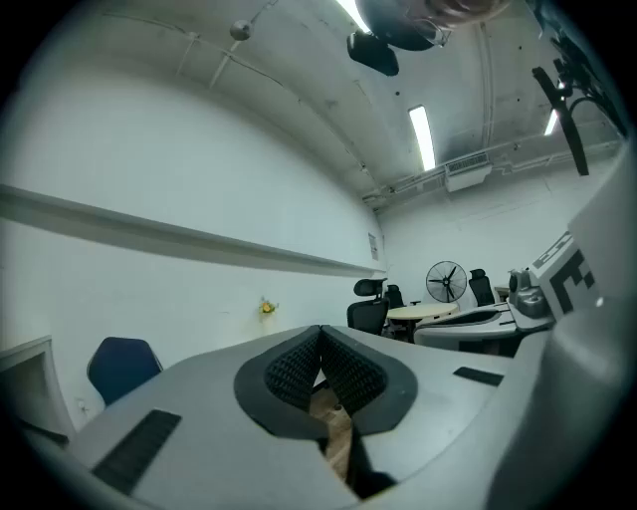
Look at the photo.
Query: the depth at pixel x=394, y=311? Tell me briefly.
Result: Seen from the camera, pixel x=394, y=311 lies at a depth of 224 cm.
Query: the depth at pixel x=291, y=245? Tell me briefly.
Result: Seen from the camera, pixel x=291, y=245 lies at a depth of 136 cm.
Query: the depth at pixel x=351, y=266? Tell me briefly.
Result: Seen from the camera, pixel x=351, y=266 lies at a depth of 230 cm.
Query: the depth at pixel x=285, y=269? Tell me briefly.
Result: Seen from the camera, pixel x=285, y=269 lies at a depth of 145 cm.
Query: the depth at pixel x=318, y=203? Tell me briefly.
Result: Seen from the camera, pixel x=318, y=203 lies at a depth of 190 cm.
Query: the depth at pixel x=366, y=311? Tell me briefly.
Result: Seen from the camera, pixel x=366, y=311 lies at a depth of 121 cm.
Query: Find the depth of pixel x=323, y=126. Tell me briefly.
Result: The camera is separated from pixel x=323, y=126 by 173 cm.
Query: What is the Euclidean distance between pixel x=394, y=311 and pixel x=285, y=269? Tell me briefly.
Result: The distance of pixel x=394, y=311 from pixel x=285, y=269 is about 195 cm.
